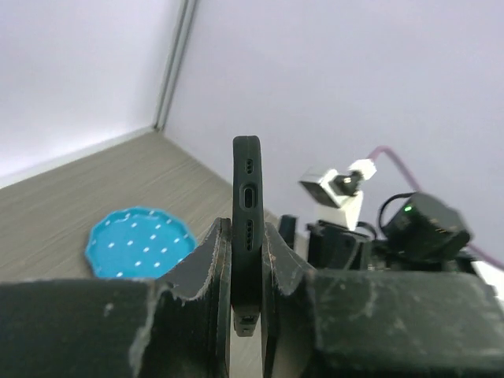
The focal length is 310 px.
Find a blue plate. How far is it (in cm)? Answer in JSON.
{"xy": [138, 242], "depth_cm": 58.8}
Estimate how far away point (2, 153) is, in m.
0.578
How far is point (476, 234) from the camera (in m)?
0.661
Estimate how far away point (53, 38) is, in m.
0.532
